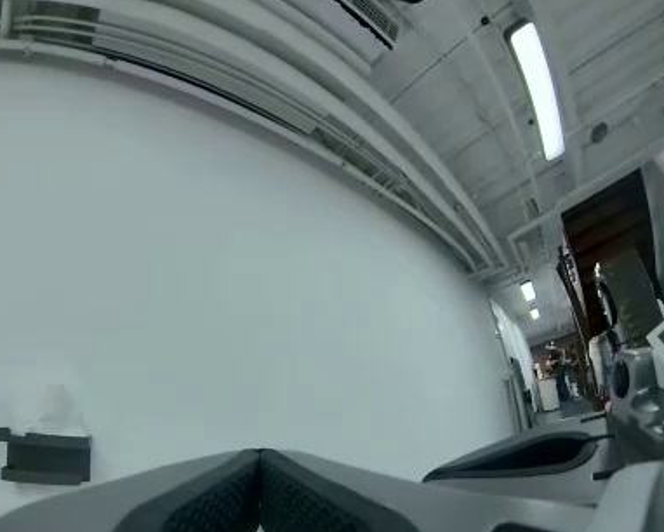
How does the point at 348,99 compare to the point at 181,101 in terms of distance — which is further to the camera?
the point at 348,99

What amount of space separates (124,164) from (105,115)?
0.980 feet

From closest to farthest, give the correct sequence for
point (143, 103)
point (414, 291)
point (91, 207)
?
point (91, 207) → point (143, 103) → point (414, 291)

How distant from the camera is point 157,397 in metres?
0.435

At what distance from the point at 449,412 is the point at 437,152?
198.5 cm

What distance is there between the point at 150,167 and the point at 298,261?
2.103 feet

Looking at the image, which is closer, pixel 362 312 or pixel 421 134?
pixel 362 312

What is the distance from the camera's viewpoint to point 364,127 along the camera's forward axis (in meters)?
1.527

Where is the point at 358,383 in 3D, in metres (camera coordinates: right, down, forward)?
(0.118, 0.435, 0.946)

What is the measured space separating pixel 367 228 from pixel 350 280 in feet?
1.860

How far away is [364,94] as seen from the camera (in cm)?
136.2

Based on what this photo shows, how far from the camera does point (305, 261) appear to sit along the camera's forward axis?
1069 millimetres

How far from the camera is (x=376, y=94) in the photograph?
1382 millimetres

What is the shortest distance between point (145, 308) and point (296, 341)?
0.478 metres

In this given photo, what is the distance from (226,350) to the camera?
627 mm

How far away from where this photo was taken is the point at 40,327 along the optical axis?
318 millimetres

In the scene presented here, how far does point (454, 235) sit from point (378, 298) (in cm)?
189.9

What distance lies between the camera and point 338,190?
170.1cm

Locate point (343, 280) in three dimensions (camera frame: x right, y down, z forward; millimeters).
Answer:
(51, 65, 1201)

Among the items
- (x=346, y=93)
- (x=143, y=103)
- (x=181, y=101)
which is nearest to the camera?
(x=143, y=103)

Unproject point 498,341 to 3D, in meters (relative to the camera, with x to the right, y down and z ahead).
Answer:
(2.347, 0.927, 3.465)

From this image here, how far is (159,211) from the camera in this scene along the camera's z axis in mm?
693

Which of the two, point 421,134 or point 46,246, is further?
point 421,134
